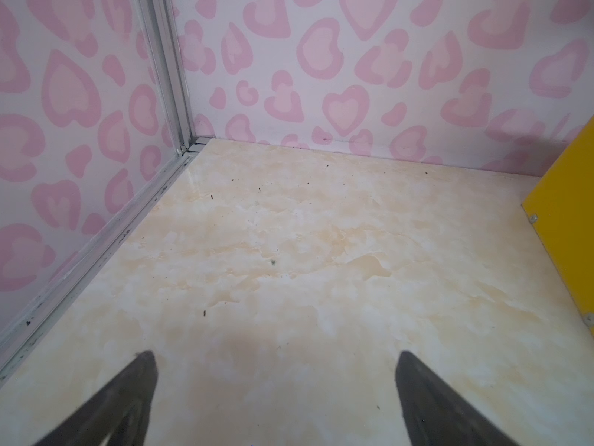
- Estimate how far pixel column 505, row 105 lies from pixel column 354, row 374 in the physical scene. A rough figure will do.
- 420 mm
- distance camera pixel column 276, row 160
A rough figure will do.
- 398 mm
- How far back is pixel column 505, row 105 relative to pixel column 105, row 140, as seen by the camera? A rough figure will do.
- 79 mm
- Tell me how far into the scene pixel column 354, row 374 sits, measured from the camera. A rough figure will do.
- 191 mm
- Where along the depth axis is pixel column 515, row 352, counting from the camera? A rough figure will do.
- 216 mm
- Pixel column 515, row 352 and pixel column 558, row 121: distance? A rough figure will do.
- 357 mm
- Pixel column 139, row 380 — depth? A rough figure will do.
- 78 mm
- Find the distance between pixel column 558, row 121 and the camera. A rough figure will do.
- 398 mm
